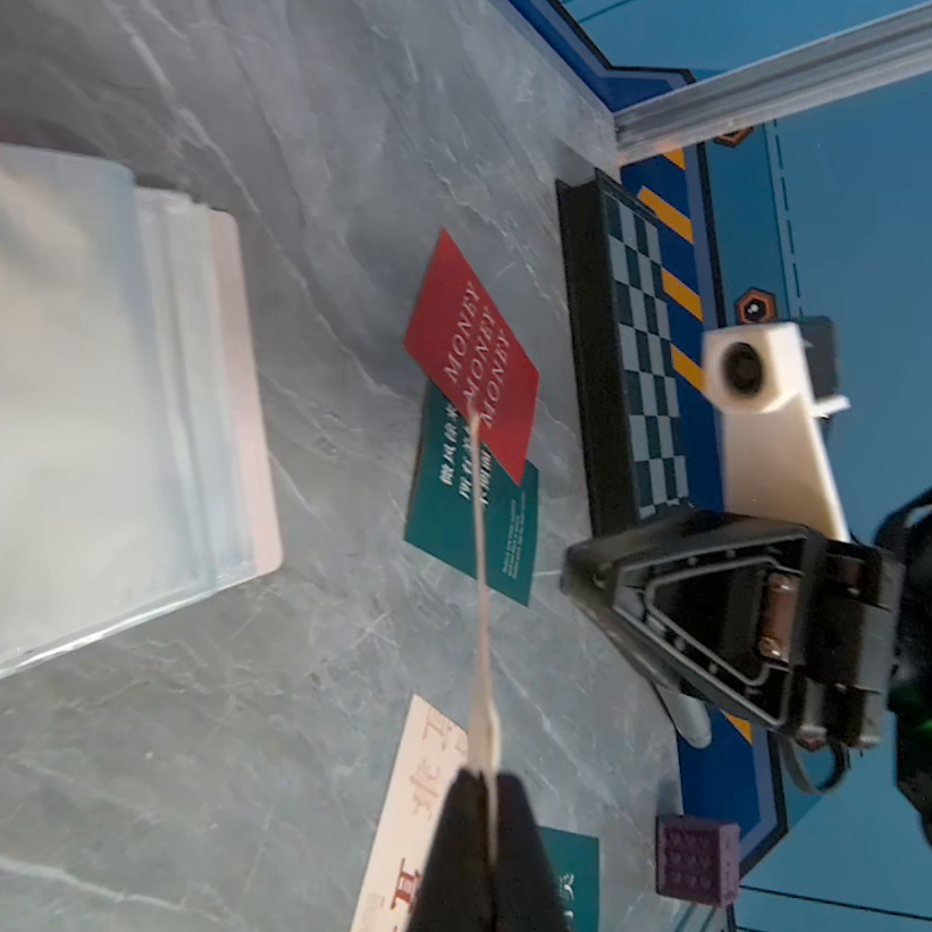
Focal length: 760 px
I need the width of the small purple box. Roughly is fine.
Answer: Around 0.07 metres.
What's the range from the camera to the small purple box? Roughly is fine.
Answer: Around 0.63 metres.
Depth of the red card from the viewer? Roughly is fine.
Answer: Around 0.48 metres.
